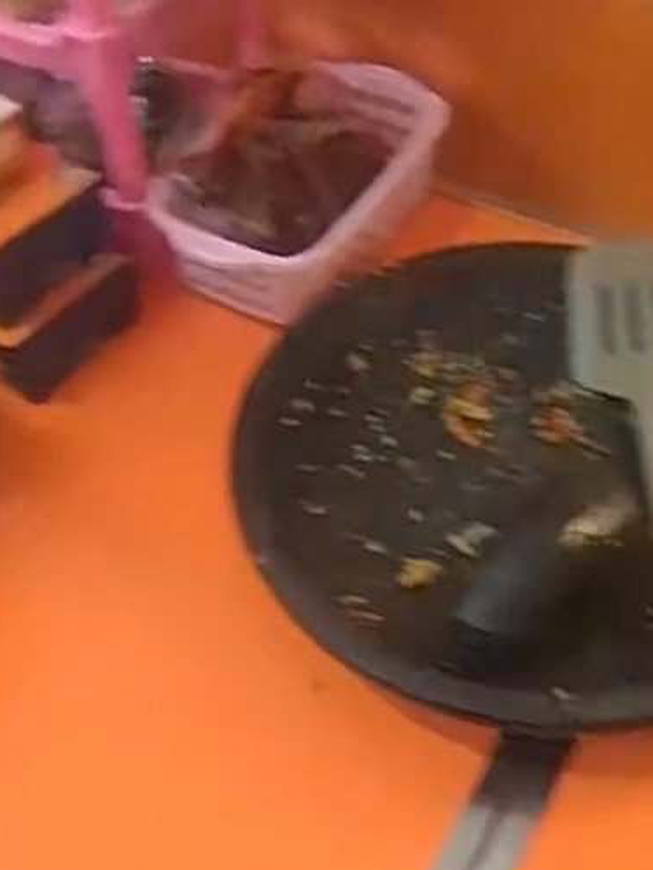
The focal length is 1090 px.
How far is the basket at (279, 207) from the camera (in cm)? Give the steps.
Opposite edges: (185, 282), (443, 99)
Actual size ≈ 23.4 cm
Size in pixels = √((443 − 185)² + (282 − 99)²) = 316 px
Distance from the camera = focal length × actual size / size in pixels = 1090 × 23.4 / 316 = 80.7 cm
